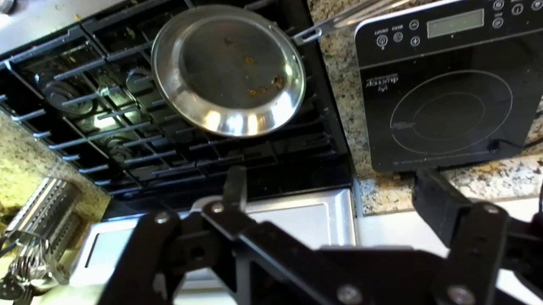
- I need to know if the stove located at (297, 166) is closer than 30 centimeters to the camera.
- No
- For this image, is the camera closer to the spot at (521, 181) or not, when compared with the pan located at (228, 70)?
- No
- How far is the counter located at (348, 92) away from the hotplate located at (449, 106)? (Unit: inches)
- Just about 7.3 inches.
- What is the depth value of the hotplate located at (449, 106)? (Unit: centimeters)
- Close to 56.6 centimeters.
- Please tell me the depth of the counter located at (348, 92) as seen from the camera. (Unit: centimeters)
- The camera is 63.7 centimeters from the counter located at (348, 92).
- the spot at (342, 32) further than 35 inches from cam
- No
